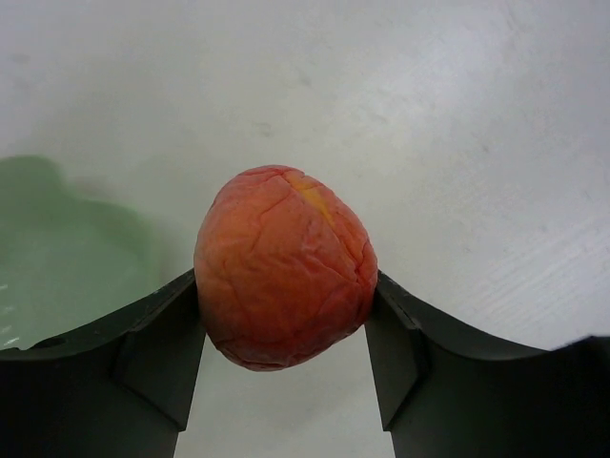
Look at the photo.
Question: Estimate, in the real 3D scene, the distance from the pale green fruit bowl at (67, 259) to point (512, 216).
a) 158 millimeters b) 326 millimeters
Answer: b

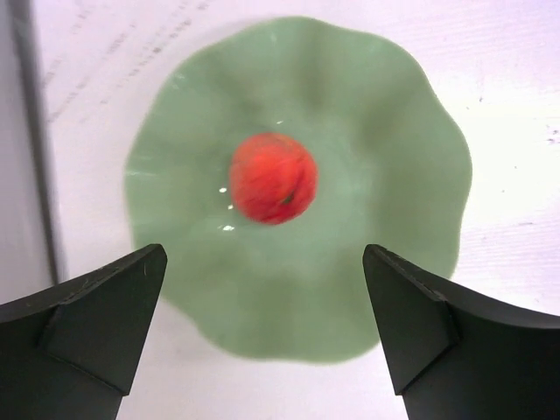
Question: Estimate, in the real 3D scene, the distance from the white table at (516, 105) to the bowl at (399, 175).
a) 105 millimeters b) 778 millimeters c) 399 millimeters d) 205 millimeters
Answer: a

